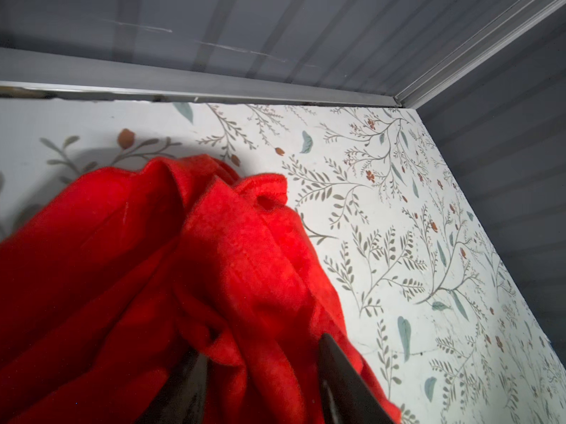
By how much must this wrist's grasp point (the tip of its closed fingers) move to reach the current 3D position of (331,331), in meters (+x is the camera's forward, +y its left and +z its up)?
(0.005, -0.028, 0.006)

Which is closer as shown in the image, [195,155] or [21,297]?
[21,297]

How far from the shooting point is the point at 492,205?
0.50 m

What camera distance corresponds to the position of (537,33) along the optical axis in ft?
1.35

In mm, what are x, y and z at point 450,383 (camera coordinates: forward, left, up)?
(215, -141, -136)

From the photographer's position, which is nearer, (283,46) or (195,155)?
(195,155)

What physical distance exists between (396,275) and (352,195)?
7.8 cm

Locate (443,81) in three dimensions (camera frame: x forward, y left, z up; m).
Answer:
(0.483, -0.301, 0.233)

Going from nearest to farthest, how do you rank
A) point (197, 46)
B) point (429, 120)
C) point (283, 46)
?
point (197, 46)
point (283, 46)
point (429, 120)

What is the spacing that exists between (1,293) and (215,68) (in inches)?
7.56

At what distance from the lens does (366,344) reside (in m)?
0.17

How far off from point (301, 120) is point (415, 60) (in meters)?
0.30

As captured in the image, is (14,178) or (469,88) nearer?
(14,178)

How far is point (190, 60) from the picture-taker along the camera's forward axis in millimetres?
176

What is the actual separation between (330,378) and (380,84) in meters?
0.45

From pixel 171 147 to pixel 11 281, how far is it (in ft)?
0.27

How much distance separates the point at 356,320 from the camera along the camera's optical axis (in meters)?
0.17

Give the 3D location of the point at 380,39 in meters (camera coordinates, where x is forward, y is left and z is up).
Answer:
(0.290, -0.113, 0.189)

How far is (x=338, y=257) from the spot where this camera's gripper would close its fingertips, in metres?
0.10

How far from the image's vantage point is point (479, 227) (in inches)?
18.00

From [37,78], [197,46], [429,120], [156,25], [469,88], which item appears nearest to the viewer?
[37,78]

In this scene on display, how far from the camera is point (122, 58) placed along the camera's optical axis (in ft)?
0.48

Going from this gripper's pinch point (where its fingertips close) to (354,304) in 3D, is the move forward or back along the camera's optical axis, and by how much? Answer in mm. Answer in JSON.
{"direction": "forward", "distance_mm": 81}

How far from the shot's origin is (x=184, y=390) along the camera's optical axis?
0.07 meters

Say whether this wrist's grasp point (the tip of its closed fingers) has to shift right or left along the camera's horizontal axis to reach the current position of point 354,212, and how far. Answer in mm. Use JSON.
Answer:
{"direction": "right", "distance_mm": 72}

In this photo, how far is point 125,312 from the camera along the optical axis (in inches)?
3.27

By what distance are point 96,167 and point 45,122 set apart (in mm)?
26
